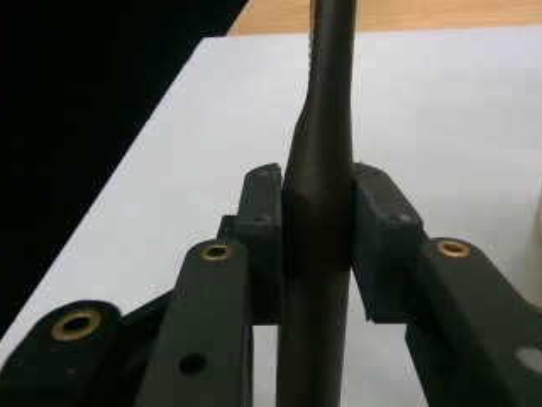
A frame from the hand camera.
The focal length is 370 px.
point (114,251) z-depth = 352 millimetres
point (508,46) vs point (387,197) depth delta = 158 millimetres
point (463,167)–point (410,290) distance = 175 millimetres
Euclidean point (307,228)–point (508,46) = 247 millimetres
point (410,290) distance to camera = 78 millimetres
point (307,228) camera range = 91 millimetres
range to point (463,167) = 223 millimetres
